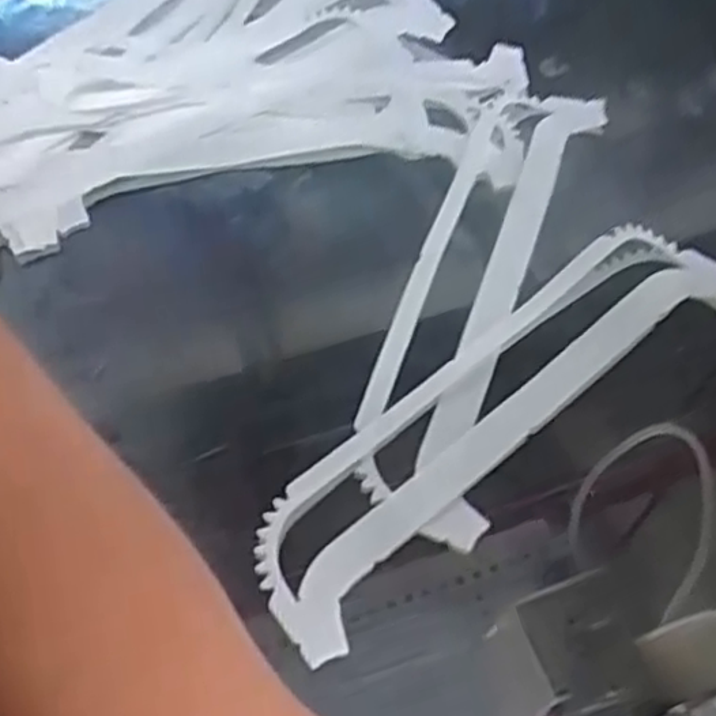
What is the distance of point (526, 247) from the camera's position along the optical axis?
32.2cm

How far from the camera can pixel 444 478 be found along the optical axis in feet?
0.891

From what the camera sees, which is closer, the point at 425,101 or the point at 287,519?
the point at 287,519

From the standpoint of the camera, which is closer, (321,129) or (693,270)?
(693,270)

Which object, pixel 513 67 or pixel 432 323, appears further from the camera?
pixel 513 67

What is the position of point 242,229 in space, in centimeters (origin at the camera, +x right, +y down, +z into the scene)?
(-4.2, -4.7, 32.8)

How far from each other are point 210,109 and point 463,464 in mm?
176

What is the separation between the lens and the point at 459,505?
10.55 inches

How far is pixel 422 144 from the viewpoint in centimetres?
34.8

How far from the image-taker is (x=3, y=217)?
1.049 ft

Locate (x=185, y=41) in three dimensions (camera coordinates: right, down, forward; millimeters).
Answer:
(-69, -127, 362)

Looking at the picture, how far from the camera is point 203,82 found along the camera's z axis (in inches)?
13.99

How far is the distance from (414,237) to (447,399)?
6.7 centimetres

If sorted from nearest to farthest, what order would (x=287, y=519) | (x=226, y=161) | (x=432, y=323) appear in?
1. (x=287, y=519)
2. (x=432, y=323)
3. (x=226, y=161)

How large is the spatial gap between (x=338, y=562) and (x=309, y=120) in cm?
18.1

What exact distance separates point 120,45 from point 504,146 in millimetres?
162

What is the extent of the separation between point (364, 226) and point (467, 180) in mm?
45

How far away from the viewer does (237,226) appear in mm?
327

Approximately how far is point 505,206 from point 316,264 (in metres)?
0.075

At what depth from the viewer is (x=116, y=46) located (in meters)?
0.366

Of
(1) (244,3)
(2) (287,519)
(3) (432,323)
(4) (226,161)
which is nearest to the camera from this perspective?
(2) (287,519)

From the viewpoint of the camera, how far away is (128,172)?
0.334 m

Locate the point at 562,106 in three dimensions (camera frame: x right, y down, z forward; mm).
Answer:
(82, -100, 361)
